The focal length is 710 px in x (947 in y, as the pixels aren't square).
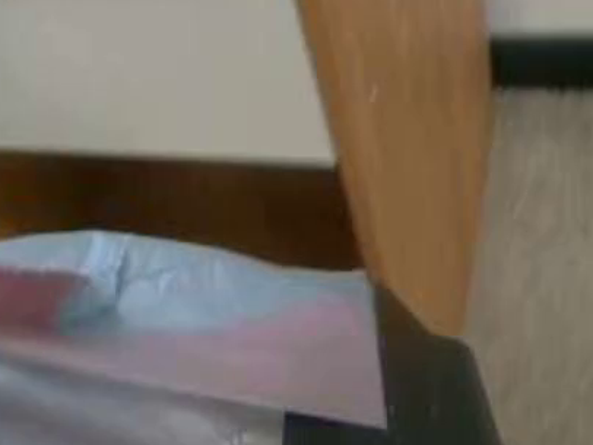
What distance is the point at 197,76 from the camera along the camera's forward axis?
39.9cm

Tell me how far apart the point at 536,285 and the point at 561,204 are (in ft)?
0.25

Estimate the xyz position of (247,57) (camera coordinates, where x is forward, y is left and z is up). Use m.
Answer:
(0.378, 0.025, 0.065)

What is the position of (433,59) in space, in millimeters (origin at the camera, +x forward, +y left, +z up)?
(520, -101, 89)

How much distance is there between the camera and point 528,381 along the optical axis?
1.990 ft

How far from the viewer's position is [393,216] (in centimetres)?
45.4

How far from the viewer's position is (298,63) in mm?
370

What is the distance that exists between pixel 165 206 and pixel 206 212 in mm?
49

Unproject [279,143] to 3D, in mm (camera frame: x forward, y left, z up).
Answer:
(414, 9, 34)

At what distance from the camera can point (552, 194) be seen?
69.9cm

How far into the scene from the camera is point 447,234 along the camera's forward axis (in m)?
0.59

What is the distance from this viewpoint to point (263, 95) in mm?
392

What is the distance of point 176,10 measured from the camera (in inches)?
14.64

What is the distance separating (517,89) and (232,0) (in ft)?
1.68

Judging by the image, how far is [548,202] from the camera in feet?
2.29

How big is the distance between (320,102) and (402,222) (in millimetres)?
114
